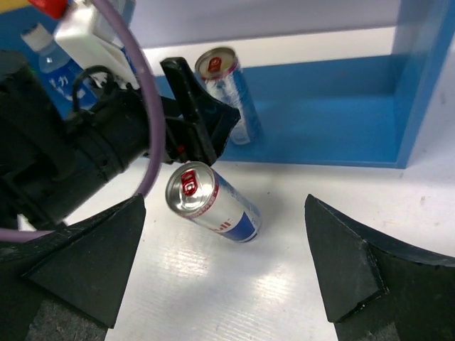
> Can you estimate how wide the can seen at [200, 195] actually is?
4.9 cm
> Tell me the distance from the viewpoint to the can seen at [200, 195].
24.9 cm
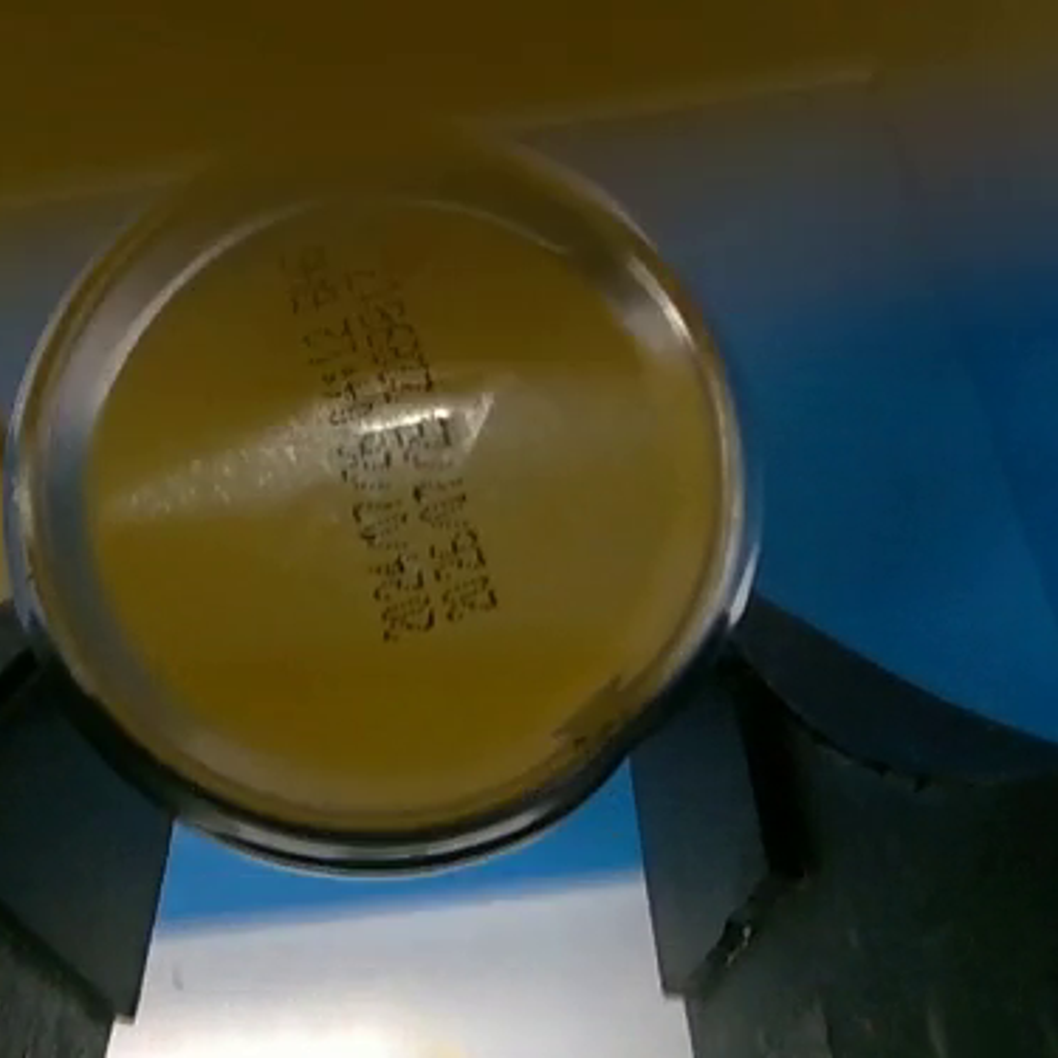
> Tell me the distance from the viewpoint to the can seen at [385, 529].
8.8 cm
